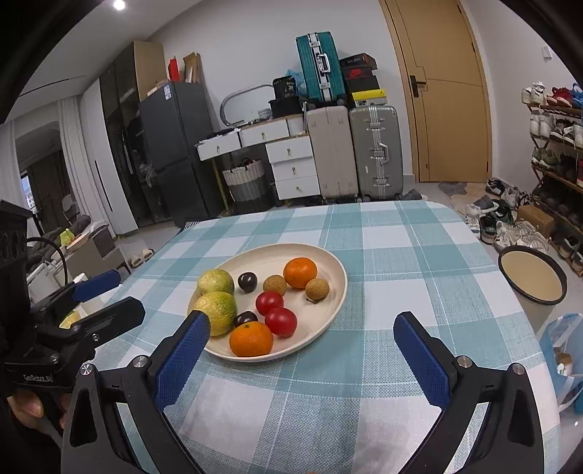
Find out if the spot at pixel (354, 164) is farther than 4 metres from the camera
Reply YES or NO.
NO.
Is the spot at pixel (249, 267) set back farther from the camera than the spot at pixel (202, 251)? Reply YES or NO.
NO.
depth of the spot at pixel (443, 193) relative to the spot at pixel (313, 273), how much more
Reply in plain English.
With the spot at pixel (313, 273) set to zero depth, the spot at pixel (443, 193) sits at 1.37 metres.
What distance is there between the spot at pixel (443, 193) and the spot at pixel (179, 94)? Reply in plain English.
Between the spot at pixel (443, 193) and the spot at pixel (179, 94), the distance is 2.49 metres.
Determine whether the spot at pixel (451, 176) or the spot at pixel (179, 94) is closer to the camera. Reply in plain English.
Of the spot at pixel (451, 176) and the spot at pixel (179, 94), the lower depth value goes to the spot at pixel (179, 94).
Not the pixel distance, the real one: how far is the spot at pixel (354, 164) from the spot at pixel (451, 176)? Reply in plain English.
The 3D distance between the spot at pixel (354, 164) and the spot at pixel (451, 176) comes to 1.15 metres.
